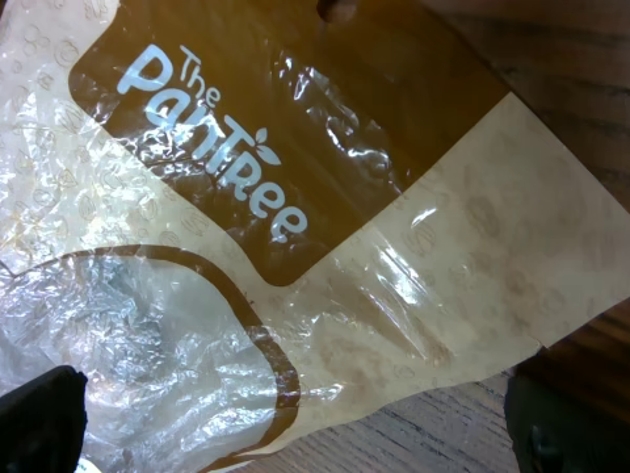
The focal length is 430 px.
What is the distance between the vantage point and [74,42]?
92mm

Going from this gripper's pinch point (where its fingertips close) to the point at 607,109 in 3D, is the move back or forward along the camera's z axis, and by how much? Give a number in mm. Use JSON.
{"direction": "back", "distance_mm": 18}

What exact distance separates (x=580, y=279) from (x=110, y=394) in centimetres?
12.1

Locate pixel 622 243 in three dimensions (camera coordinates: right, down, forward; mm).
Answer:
(59, 1, 82)

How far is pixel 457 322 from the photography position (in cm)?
9.4

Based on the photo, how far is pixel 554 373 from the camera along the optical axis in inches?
3.69

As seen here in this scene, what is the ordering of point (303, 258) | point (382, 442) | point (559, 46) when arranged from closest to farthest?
point (559, 46) < point (303, 258) < point (382, 442)

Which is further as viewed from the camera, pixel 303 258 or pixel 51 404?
pixel 303 258

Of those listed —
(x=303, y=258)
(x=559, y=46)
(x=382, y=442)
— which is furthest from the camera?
(x=382, y=442)

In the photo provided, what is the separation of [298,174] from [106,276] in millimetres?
57

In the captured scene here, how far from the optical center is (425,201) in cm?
8.9

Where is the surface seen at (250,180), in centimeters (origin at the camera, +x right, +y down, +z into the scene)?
(-1.5, -1.3, 9.6)

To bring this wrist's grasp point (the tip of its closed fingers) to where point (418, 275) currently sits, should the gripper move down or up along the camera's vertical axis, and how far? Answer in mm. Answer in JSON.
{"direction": "up", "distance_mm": 26}

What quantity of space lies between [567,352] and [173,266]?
9.2 cm

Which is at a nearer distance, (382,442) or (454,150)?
(454,150)

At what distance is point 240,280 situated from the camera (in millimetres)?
105

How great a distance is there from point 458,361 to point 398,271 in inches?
1.03

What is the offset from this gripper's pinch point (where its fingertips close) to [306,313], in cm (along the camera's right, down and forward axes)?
(0.0, -1.6, 0.8)

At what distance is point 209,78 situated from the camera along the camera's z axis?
0.090 meters

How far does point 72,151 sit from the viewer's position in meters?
0.099

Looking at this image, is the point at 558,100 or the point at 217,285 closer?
the point at 558,100

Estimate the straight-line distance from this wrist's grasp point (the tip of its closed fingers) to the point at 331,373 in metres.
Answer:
0.015

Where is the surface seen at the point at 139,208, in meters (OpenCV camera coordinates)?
(-0.042, -0.007, 0.102)

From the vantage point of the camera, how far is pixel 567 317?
0.089 meters

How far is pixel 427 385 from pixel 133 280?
0.078m

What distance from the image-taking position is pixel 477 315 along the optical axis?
0.306 feet

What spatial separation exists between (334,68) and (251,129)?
0.022 m
